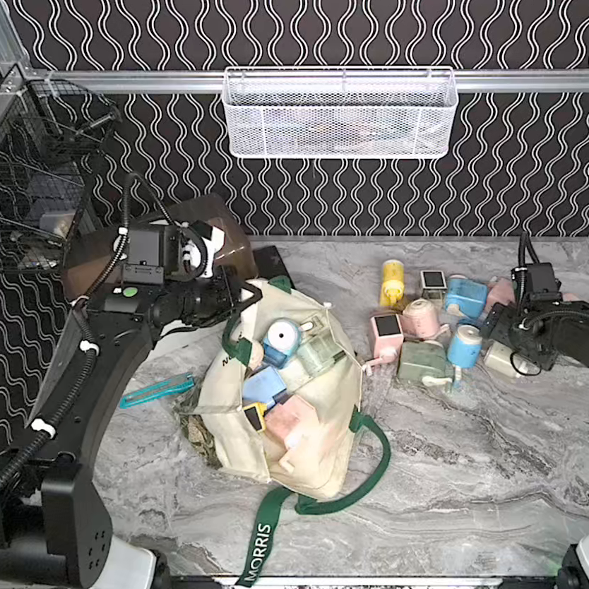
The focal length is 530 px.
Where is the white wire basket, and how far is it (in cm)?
(416, 119), 88.3 cm
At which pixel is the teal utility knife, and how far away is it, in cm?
(186, 381), 98.1 cm
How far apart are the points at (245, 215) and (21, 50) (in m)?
0.521
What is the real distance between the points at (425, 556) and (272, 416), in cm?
32.4
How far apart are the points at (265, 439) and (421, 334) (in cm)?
35.3
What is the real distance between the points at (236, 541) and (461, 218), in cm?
83.1
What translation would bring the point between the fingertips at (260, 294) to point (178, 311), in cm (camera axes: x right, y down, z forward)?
-9.2, 2.1, -13.3
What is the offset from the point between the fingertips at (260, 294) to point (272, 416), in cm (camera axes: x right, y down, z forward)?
1.1, 20.8, 8.4
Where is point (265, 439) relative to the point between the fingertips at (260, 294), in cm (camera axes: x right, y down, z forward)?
-0.1, 24.6, 8.0
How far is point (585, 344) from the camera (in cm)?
64.5
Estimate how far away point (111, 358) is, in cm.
52.2
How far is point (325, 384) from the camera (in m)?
0.994
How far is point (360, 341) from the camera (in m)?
1.054
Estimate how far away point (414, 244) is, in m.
1.229
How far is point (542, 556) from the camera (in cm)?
80.6
